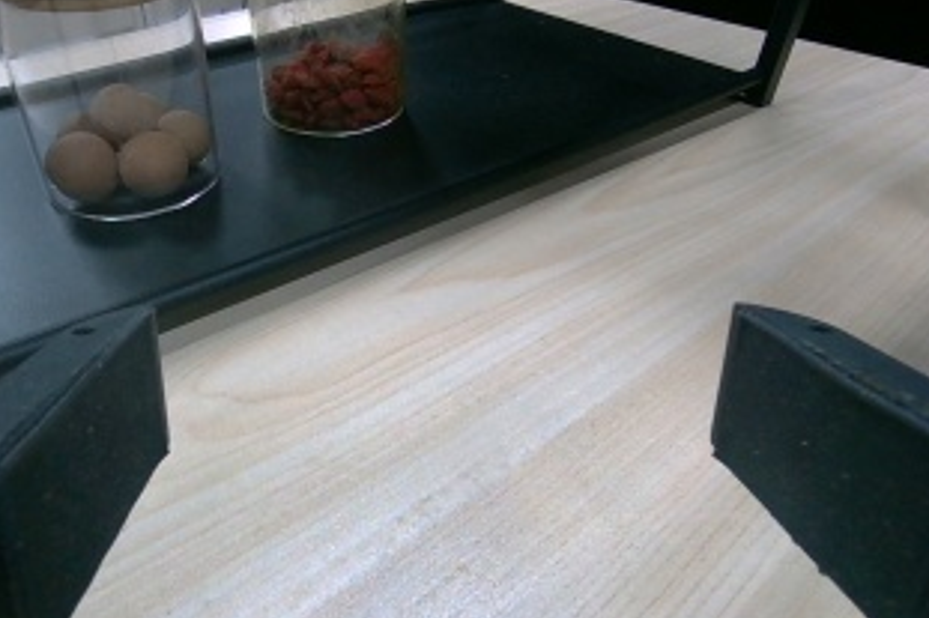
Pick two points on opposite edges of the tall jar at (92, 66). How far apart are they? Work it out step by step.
Actual span ~ 6.0 cm
Opposite edges: (11, 79), (203, 50)
Apparent span = sqrt((203 - 11)**2 + (79 - 50)**2) = 194 px
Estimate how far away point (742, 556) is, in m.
0.135
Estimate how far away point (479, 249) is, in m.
0.225
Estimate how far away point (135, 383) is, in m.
0.082
